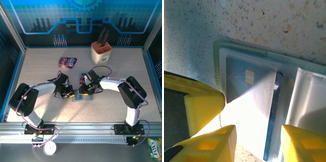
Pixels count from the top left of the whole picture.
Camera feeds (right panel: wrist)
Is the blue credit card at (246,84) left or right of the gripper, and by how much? 1.1 cm left
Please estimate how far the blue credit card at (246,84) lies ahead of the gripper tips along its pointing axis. roughly 3.5 cm
